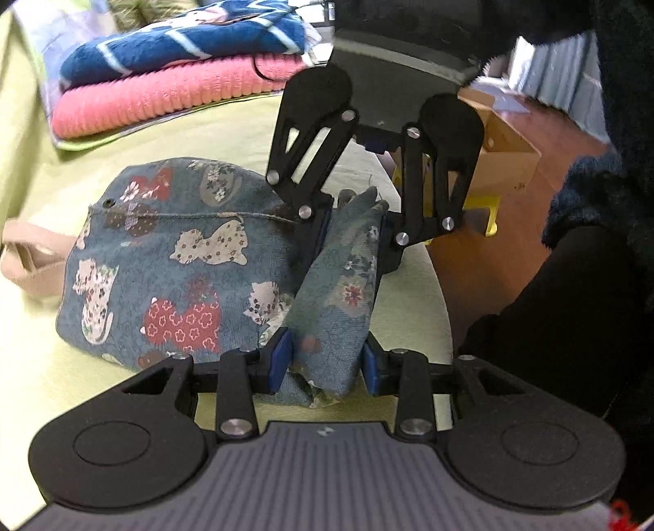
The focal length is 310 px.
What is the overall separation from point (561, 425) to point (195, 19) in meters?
0.755

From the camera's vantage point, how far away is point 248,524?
0.034 meters

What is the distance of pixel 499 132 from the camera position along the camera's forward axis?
759mm

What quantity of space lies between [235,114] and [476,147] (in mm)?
416

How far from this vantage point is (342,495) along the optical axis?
4.2 cm

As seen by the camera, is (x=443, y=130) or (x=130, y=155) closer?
(x=443, y=130)

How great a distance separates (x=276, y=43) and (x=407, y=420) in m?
0.531

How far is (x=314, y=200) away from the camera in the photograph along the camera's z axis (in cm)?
16.2

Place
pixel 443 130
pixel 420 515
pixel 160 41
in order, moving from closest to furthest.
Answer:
pixel 420 515 → pixel 443 130 → pixel 160 41

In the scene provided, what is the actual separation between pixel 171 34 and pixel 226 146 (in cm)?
27.7

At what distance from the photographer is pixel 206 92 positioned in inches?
16.89

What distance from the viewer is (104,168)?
1.222 ft

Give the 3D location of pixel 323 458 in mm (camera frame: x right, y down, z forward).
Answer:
(-1, 38, 52)

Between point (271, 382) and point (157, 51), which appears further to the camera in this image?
point (157, 51)

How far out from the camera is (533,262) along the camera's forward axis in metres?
0.758

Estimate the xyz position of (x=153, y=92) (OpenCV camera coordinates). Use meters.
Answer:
(-0.300, -0.299, 0.399)

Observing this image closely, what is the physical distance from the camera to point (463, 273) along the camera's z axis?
73.6cm
